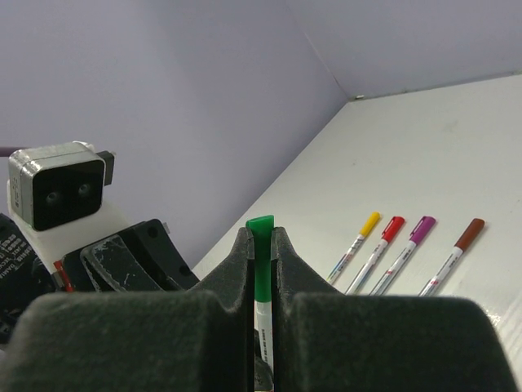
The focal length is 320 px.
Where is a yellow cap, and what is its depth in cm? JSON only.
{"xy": [373, 218], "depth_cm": 46.4}
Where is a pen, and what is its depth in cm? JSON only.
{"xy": [477, 224], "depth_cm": 34.6}
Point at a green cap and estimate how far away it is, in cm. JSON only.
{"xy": [262, 226], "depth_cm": 13.5}
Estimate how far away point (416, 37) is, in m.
0.614
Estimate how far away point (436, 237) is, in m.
0.379
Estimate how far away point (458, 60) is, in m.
0.587
